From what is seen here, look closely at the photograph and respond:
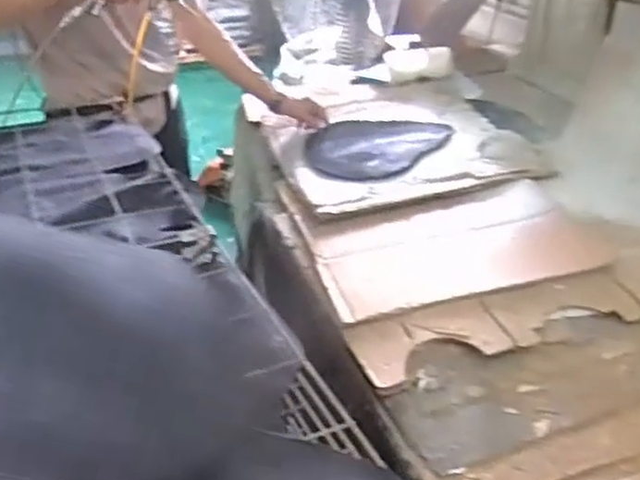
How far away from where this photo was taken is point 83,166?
1100 millimetres

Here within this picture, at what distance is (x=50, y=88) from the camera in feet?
4.956

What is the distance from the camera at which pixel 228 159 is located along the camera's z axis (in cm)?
235.6

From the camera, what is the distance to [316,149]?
167.4 cm

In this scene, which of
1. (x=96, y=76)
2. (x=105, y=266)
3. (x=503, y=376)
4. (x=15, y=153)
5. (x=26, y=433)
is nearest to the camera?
(x=26, y=433)

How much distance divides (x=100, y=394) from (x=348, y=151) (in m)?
1.301

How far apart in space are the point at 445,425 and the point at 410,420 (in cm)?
4.9

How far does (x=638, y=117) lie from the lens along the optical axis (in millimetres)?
1329

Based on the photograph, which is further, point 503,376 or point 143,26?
point 143,26

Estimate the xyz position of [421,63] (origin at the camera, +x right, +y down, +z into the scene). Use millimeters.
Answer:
(278, -481, 1951)

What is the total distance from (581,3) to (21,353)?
167.1cm

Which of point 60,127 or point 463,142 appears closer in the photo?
point 60,127

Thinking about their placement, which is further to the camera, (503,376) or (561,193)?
(561,193)

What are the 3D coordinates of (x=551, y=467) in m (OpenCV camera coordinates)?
(0.296, 0.290, 0.891)

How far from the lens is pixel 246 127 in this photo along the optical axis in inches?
76.55

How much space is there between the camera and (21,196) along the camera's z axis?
0.997 m

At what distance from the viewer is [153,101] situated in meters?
1.538

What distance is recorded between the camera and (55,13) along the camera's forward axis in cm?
129.6

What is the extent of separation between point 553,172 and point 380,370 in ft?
2.216

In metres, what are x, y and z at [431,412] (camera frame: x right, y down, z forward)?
(0.158, 0.243, 0.993)

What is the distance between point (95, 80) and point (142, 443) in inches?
48.38

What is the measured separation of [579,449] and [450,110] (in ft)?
3.394

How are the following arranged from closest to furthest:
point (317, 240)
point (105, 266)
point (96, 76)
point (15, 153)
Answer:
point (105, 266)
point (15, 153)
point (317, 240)
point (96, 76)
